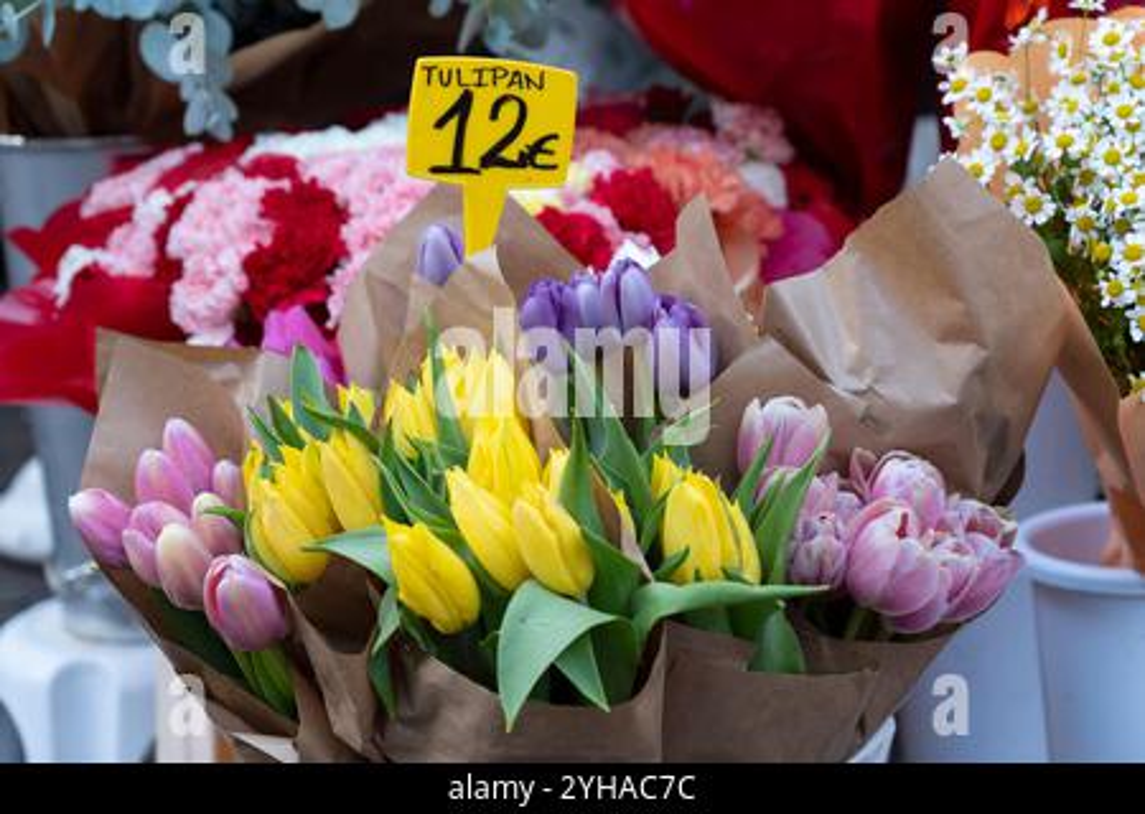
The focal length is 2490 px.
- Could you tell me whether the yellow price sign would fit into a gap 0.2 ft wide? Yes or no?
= No
